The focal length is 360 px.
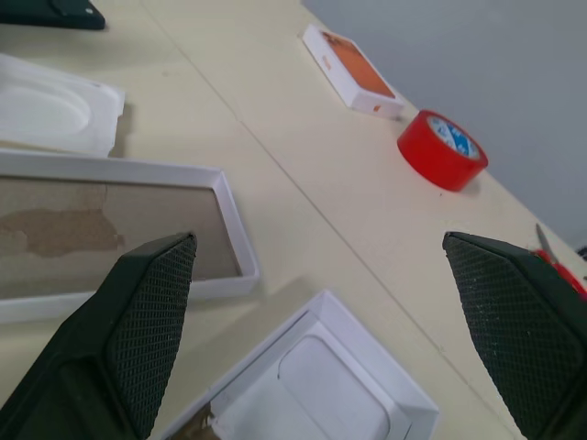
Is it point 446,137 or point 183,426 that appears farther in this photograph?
point 446,137

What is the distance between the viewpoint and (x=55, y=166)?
0.691 ft

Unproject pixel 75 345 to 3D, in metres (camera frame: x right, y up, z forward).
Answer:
(-0.033, -0.020, 0.055)

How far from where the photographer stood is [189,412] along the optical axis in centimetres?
16.5

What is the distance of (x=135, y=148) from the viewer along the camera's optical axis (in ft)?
0.907

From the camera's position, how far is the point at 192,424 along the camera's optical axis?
166 millimetres

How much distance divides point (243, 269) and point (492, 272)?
0.575 ft

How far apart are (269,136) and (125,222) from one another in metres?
0.193

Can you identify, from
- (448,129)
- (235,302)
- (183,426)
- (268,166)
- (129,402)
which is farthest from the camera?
(448,129)

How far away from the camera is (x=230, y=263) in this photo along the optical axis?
23.8 cm

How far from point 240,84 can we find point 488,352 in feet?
1.289

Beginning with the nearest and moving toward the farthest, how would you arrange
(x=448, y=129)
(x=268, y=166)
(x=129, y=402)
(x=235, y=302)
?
1. (x=129, y=402)
2. (x=235, y=302)
3. (x=268, y=166)
4. (x=448, y=129)

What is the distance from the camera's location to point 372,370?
0.228m

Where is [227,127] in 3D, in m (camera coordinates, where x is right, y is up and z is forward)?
(-0.059, 0.089, 0.351)

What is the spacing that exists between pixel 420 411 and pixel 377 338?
57 mm

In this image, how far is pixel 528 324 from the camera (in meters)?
0.067

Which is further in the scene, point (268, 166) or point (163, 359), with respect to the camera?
point (268, 166)

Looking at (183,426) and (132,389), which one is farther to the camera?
(183,426)

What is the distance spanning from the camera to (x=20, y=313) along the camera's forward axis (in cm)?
15.7

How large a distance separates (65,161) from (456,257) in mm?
215

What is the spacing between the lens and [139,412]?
66mm

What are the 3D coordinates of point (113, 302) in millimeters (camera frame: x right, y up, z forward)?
(-31, -15, 63)

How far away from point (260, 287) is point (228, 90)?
0.244 m
